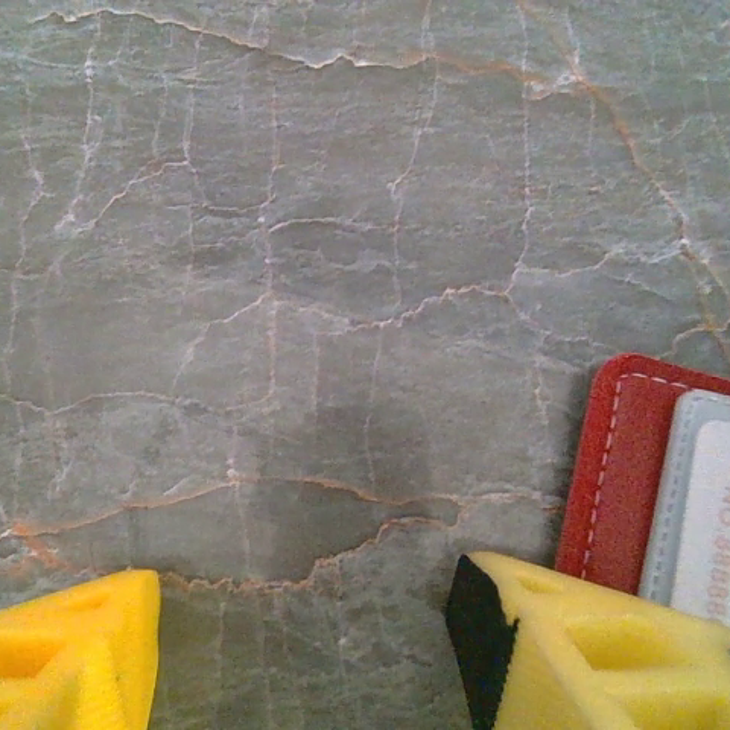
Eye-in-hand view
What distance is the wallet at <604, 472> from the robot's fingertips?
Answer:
That's about 1.9 in.
